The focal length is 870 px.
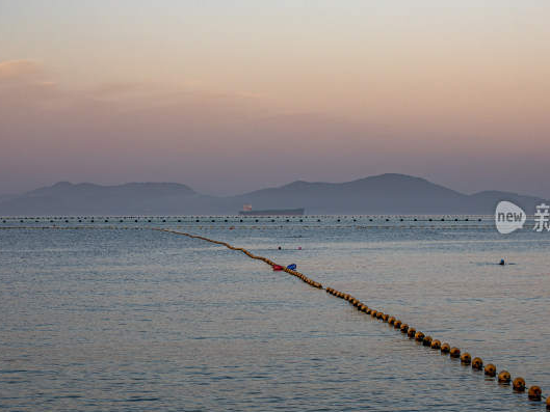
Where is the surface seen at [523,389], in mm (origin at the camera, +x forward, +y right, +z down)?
(22556, 6500, 4817)

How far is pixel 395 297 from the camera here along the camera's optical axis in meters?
45.8

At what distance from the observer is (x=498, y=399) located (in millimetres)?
21915

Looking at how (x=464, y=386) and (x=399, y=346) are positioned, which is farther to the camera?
(x=399, y=346)

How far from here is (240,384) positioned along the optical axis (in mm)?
23338

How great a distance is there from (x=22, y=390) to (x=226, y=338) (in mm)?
9636

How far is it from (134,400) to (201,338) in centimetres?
971

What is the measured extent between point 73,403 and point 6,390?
2.54m

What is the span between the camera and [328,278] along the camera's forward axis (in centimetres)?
5891

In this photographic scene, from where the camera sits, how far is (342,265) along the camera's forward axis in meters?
72.6

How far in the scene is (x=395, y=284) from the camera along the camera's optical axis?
53.2 m

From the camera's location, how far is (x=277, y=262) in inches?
3014

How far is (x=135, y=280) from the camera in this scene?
190 feet

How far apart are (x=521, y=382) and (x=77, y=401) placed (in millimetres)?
11382

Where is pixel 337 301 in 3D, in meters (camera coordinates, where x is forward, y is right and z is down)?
(44.44, 3.19, 4.89)

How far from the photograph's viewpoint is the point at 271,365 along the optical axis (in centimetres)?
2595

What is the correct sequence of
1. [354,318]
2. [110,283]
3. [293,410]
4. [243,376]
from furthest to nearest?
[110,283] → [354,318] → [243,376] → [293,410]

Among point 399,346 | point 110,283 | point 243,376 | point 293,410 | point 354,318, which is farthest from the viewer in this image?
point 110,283

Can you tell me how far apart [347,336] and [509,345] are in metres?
5.89

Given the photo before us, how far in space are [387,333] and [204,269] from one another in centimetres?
3607

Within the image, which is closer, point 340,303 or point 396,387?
point 396,387

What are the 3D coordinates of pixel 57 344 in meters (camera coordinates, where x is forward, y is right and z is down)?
(30.62, -7.55, 4.81)
